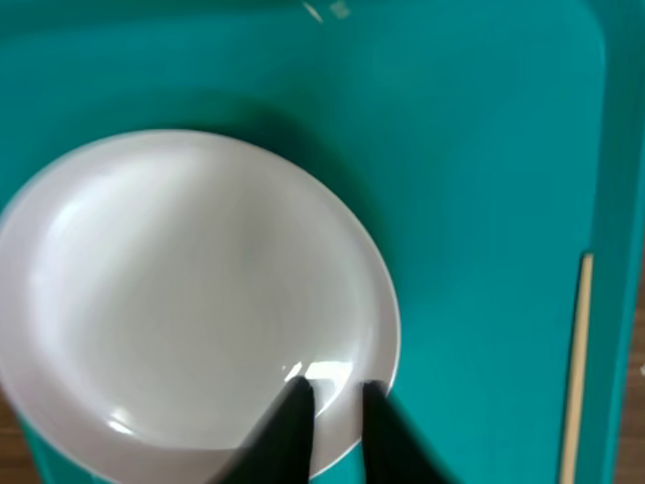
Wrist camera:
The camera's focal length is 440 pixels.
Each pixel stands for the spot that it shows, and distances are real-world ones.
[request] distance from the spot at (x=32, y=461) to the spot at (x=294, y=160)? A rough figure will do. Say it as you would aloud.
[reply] two hundred twenty-eight millimetres
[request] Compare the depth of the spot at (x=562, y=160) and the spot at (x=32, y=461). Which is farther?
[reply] the spot at (x=32, y=461)
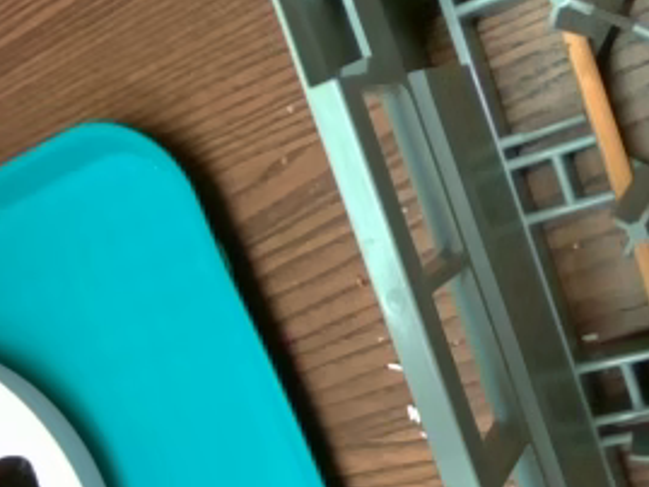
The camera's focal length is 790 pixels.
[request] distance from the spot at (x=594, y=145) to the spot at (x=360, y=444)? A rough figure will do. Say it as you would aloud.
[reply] one hundred fifty-four millimetres
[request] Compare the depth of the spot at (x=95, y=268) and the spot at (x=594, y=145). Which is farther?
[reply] the spot at (x=95, y=268)
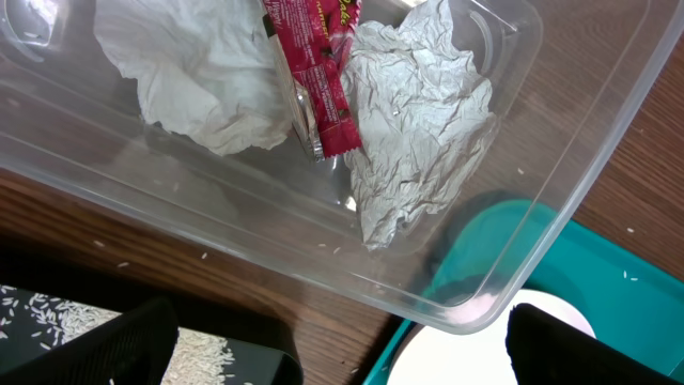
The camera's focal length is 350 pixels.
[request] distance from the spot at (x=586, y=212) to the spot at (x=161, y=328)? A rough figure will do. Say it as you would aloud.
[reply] three hundred eleven millimetres
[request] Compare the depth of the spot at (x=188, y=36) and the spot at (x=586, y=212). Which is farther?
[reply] the spot at (x=586, y=212)
